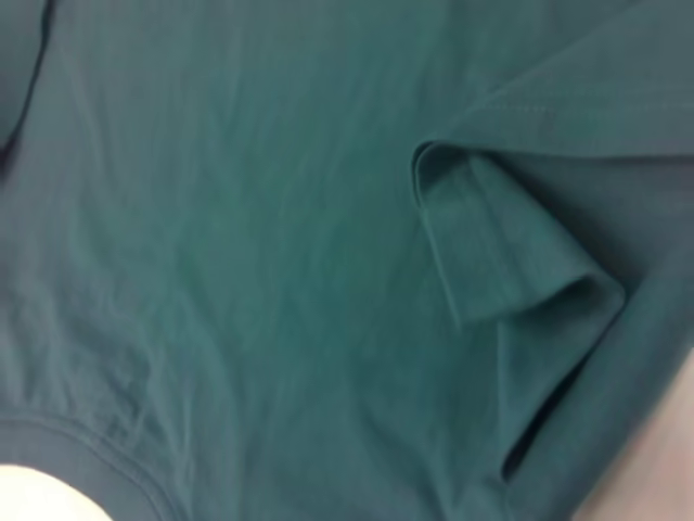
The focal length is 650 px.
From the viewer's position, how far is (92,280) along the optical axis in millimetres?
335

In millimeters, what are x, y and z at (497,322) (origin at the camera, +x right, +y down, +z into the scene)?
(47, 20, 215)

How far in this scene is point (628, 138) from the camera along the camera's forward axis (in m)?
0.198

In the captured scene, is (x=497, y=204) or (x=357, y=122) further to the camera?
(x=357, y=122)

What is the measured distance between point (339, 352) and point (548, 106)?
114 mm

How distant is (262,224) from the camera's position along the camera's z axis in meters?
0.282

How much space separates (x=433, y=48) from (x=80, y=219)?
208 mm

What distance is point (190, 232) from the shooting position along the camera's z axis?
0.305 m

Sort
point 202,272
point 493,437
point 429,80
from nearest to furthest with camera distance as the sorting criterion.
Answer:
point 493,437, point 429,80, point 202,272

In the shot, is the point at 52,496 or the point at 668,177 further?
the point at 52,496

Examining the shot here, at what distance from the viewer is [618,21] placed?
0.675 ft

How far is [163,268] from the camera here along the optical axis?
0.309 metres

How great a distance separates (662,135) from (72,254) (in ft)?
0.936

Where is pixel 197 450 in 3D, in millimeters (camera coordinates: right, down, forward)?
(-65, 79, 277)

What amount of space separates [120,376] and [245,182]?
4.29 inches

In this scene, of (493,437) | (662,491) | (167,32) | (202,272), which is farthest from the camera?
(167,32)

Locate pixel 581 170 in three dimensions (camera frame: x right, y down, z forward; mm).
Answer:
(72, -29, 209)

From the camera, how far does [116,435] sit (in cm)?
30.5

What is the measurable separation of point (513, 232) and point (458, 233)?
21 millimetres

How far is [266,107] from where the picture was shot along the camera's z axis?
11.63 inches

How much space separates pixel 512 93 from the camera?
22.1cm

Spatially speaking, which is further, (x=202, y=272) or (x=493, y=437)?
(x=202, y=272)

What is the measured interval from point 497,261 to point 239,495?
0.456 ft
